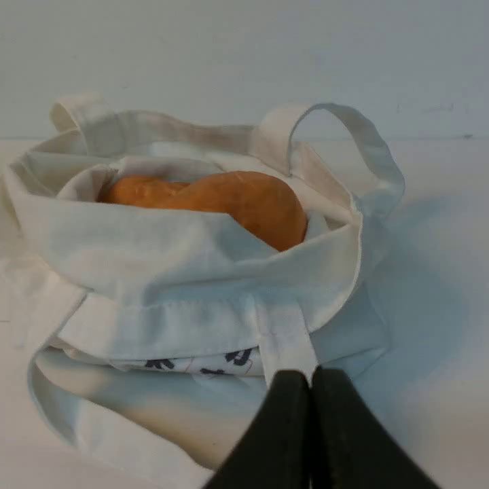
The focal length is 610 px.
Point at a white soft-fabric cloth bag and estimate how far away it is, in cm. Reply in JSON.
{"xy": [155, 289], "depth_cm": 28.4}
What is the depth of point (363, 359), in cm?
35.6
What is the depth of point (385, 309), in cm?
40.1
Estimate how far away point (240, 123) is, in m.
0.613
